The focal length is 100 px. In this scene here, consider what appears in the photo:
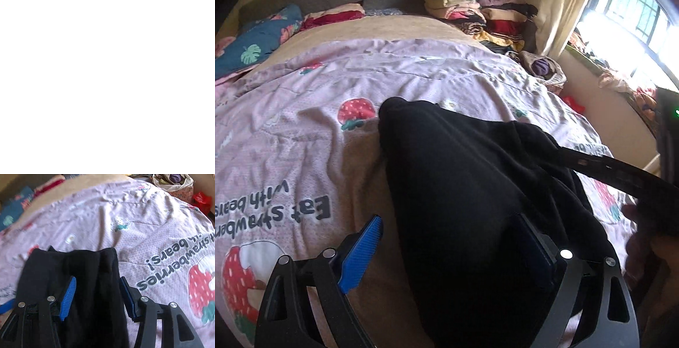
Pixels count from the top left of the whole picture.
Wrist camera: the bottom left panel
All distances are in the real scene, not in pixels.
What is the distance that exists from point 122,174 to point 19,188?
1.751 m

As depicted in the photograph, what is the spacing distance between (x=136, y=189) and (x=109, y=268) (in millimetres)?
398

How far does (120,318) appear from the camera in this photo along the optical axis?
0.390 ft

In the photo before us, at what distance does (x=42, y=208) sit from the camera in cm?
40.6

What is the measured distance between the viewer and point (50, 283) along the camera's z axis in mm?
155

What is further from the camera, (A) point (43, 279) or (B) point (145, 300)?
(A) point (43, 279)

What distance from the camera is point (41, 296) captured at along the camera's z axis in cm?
14.1

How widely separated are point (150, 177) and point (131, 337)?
1521 mm

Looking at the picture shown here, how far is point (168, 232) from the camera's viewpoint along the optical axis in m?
0.198

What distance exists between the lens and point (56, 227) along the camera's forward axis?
31.8 centimetres

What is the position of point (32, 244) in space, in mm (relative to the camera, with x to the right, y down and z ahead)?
(-266, -53, 294)

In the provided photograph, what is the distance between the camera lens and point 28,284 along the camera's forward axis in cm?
15.3

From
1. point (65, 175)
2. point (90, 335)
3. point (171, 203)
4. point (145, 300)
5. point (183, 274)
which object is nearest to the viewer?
point (145, 300)

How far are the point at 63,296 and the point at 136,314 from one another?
0.060 metres

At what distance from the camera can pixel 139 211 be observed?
0.267 m

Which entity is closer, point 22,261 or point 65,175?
point 22,261

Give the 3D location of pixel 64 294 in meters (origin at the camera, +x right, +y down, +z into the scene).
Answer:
(-0.037, 0.030, 0.082)
